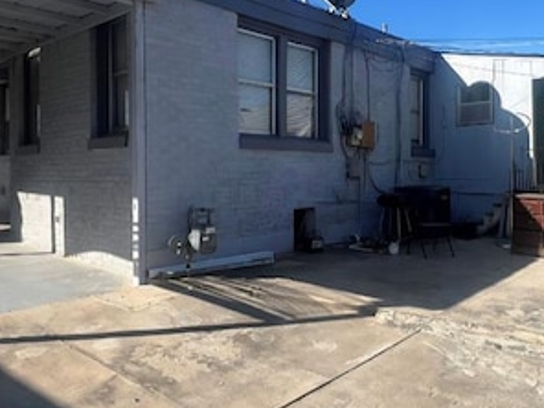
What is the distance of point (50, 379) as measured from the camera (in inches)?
165

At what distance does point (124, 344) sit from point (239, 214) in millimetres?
3281

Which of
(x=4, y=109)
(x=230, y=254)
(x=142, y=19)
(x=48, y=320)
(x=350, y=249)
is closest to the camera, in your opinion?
(x=48, y=320)

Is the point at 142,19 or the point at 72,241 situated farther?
the point at 72,241

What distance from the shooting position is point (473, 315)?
5088mm

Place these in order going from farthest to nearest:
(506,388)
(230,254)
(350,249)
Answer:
(350,249) > (230,254) > (506,388)

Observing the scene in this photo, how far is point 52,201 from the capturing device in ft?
29.4

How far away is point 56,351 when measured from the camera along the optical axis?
469cm

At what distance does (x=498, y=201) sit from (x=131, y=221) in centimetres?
734

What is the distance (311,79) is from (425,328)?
5.39 metres

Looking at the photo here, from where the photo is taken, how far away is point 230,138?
764 centimetres

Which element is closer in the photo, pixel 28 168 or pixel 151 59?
pixel 151 59

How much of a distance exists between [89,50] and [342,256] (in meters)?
4.77

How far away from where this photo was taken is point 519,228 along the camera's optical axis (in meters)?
8.54

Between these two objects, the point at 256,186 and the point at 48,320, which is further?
the point at 256,186

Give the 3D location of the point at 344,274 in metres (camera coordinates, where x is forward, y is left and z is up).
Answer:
(7.14, -0.98, -0.91)

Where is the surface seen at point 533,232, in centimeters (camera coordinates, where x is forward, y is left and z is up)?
(839, -423, -45)

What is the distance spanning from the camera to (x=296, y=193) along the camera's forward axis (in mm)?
8725

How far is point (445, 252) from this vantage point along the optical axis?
345 inches

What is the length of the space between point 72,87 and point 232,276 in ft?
12.3

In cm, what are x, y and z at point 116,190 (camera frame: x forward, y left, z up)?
(743, 199, 21)

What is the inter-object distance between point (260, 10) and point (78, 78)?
9.21 feet

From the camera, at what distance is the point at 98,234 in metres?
7.82
